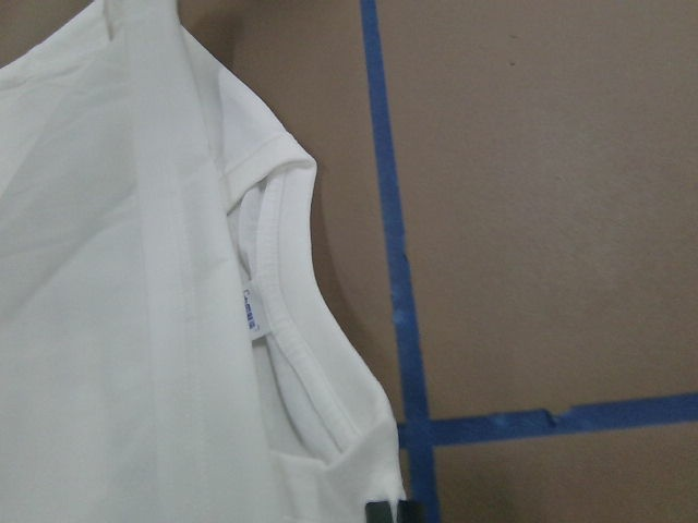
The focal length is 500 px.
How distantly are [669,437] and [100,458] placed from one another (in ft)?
0.75

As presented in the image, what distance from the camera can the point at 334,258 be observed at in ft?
0.80

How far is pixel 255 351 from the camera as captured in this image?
0.709 feet

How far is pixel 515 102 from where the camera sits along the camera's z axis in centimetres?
26.1

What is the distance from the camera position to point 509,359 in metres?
0.20

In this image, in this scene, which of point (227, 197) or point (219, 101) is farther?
point (219, 101)

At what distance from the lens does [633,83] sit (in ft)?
0.82

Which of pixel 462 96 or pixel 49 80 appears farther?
pixel 49 80

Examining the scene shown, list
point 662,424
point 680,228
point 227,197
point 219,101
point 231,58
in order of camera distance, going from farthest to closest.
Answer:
point 231,58
point 219,101
point 227,197
point 680,228
point 662,424

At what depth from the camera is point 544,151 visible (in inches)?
9.59

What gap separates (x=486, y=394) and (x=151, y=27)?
0.29m

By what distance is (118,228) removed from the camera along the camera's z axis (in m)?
0.28

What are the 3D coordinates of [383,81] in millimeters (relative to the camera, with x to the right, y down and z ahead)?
(19, -103, 290)

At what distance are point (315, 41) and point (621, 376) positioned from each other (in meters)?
0.26

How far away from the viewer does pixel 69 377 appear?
0.811 feet

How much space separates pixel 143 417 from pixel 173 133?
146 mm

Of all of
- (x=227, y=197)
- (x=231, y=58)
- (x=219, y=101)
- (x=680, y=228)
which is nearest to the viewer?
(x=680, y=228)

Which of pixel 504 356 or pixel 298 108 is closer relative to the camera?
pixel 504 356

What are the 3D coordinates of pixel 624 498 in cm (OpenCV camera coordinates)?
(9.2, 8.1, 16.9)

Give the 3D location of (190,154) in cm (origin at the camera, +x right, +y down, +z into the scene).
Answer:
(-8.3, -5.5, 26.2)

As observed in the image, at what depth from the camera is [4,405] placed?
24.8 cm

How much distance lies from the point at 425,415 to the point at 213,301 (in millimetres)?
101

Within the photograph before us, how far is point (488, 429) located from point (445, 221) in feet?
0.31
